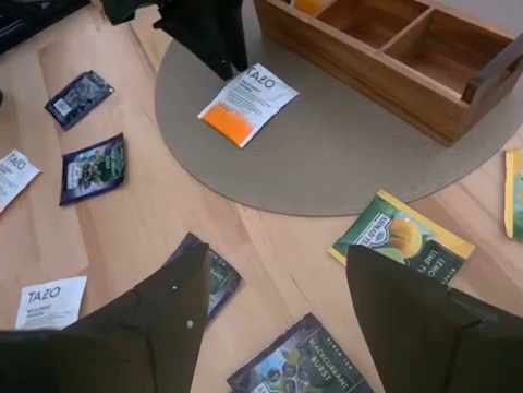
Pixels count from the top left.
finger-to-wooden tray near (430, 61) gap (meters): 0.290
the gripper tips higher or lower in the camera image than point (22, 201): lower
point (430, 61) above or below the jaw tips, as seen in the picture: above
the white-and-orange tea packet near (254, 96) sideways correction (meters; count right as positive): -0.007
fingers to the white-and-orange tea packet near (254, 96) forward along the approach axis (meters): 0.272
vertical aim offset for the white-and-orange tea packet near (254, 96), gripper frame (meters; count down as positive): -0.027
